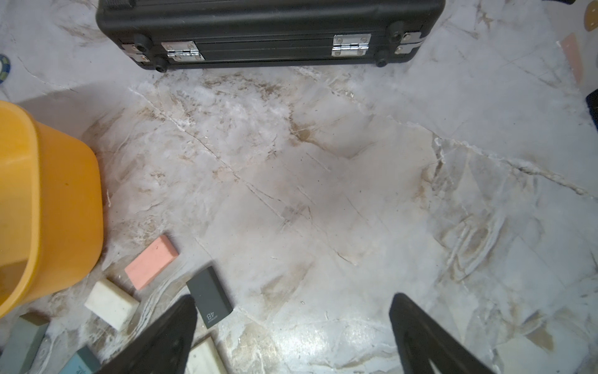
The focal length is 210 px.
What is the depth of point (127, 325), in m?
0.203
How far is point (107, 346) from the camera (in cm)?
20.2
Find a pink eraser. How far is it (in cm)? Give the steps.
Location: (160, 253)
Edges: (141, 252), (159, 272)
Size in pixels = sqrt((159 - 141)**2 + (272 - 252)**2) = 27 px
Real size ~ 2.5 cm
Distance = focal length * real size / size in pixels = 210 * 2.5 / 27 = 19.4 cm
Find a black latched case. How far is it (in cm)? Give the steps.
Location: (167, 33)
Edges: (107, 35), (426, 35)
Size in pixels = 426 - 107 = 319 px
Real size ~ 28.4 cm
Distance = focal length * real size / size in pixels = 210 * 28.4 / 319 = 18.7 cm
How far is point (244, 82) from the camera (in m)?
0.231
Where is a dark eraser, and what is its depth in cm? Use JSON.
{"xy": [206, 290], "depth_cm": 19.2}
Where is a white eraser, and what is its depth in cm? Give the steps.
Location: (111, 303)
Edges: (92, 289), (131, 318)
Size in pixels = sqrt((131 - 92)**2 + (318 - 289)**2) = 49 px
Real size ~ 4.7 cm
Distance = focal length * real size / size in pixels = 210 * 4.7 / 49 = 20.1 cm
